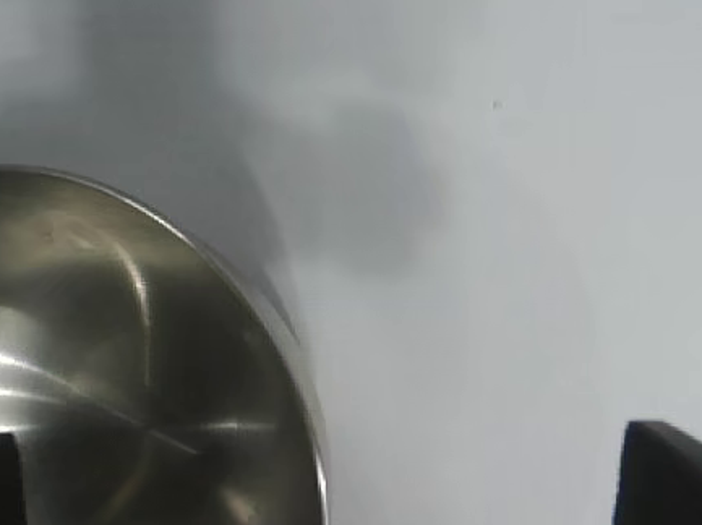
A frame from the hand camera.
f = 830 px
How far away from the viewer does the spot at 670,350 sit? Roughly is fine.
Roughly 27cm.
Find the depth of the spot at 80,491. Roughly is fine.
The spot at 80,491 sits about 30cm away.
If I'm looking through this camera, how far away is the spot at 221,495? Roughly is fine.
I'd estimate 29cm.
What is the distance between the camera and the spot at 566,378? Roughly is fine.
It's about 27cm away.
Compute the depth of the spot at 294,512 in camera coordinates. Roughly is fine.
Depth: 27cm.
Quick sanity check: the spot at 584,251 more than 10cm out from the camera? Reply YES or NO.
YES
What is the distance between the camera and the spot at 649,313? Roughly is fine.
27cm, roughly.
